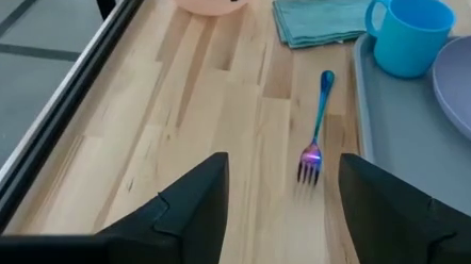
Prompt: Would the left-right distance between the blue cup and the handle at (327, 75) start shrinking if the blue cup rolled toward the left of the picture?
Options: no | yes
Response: yes

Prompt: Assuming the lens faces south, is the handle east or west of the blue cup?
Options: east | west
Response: east

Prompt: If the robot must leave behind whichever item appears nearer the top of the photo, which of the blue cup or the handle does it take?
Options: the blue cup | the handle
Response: the handle

